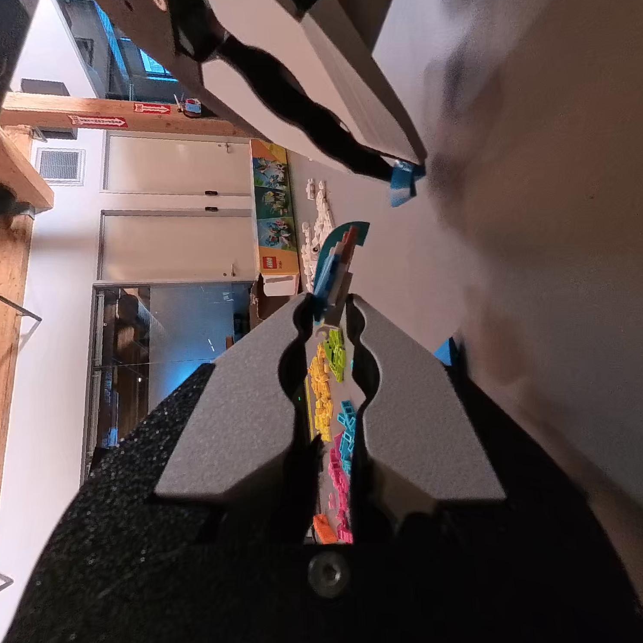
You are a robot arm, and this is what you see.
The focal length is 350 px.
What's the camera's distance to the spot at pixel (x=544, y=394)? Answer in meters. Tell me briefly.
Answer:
0.1 m or so.
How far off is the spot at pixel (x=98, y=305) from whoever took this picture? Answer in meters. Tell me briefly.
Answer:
Depth: 3.9 m.
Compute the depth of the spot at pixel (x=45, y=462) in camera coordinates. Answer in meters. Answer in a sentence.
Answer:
That's 3.3 m.
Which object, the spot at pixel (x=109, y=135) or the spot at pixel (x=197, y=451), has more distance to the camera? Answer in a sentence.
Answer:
The farther one is the spot at pixel (x=109, y=135).
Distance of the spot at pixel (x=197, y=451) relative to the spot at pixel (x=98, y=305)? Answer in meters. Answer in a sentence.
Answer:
It comes to 4.6 m.
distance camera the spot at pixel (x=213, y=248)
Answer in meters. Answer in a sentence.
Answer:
I'd estimate 4.4 m.
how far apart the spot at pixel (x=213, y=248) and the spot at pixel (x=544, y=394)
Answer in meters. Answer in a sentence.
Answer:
That's roughly 4.6 m.
